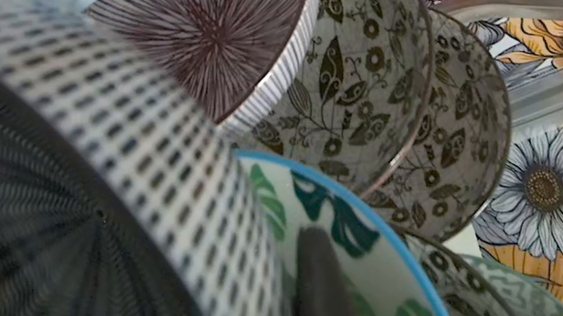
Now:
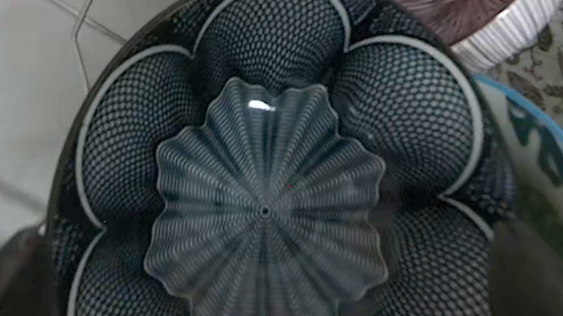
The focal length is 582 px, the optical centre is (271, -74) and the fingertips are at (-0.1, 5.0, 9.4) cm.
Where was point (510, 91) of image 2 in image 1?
[291, 169]
